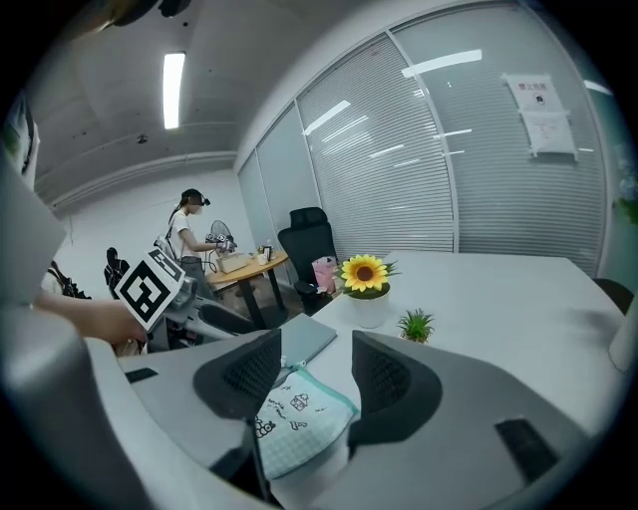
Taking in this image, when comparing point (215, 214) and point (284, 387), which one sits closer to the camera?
point (284, 387)

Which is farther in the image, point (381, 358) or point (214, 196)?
point (214, 196)

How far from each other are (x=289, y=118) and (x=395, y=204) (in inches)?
58.16

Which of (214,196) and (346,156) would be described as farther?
(214,196)

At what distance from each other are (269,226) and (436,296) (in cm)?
227.5

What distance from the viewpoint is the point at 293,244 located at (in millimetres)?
1197

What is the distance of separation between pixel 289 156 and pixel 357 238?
119.4cm

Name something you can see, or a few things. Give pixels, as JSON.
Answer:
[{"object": "pouch", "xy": [298, 419]}]

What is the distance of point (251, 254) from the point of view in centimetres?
174.7

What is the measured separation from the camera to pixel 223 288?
2.856 meters

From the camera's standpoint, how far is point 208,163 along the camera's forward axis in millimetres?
2325

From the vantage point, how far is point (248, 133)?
6.257 feet

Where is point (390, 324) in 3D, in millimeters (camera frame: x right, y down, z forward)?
(187, 172, 335)

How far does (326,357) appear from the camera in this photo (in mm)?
288

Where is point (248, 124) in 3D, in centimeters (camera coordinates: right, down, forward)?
(-106.0, -209.8, 182.5)

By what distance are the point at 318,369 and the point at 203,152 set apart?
3236 millimetres

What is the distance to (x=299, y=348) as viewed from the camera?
0.312 meters

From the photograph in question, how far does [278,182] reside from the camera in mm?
1791
